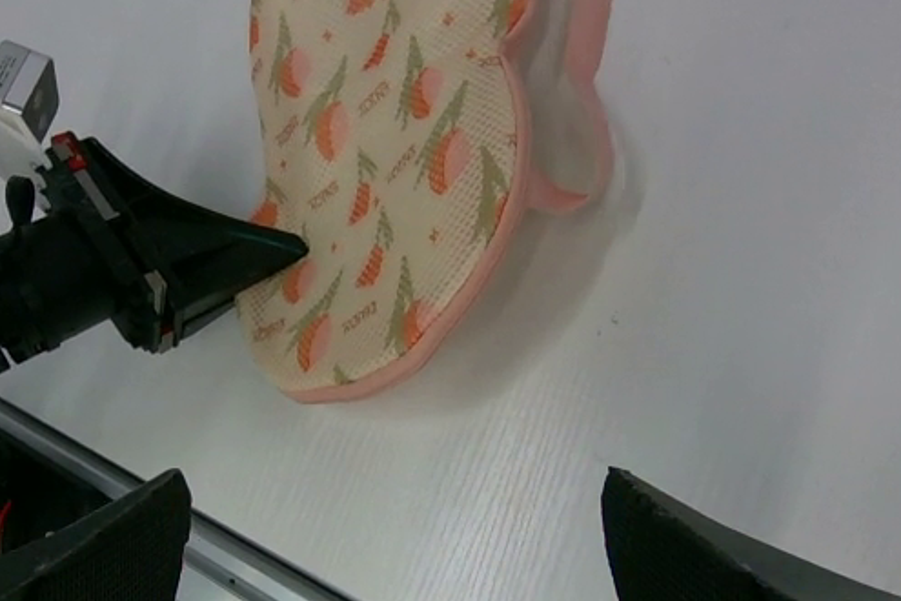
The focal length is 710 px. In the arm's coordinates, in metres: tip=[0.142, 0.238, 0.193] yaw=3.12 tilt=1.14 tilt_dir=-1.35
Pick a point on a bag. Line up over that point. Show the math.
Bag: at (394, 104)
Where the gripper would land: (588, 517)
Gap right in the image ~ -0.071 m
Gap up in the image ~ 0.199 m
Image right, in the arm's axes = (cos(yaw), sin(yaw)) = (cos(3.12), sin(3.12)) = (-1.000, 0.022)
Image up, in the arm's axes = (-sin(yaw), cos(yaw)) = (-0.022, -1.000)
Move = gap right * image right + gap up * image up = -0.071 * (-1.000, 0.022) + 0.199 * (-0.022, -1.000) = (0.067, -0.201) m
Goal = tip + move = (0.142, 0.238) + (0.067, -0.201) = (0.209, 0.037) m
Distance to move = sqrt(0.067**2 + (-0.201)**2) = 0.212 m
Lined up before the move (within 0.02 m)? 0.212 >= 0.02, so no
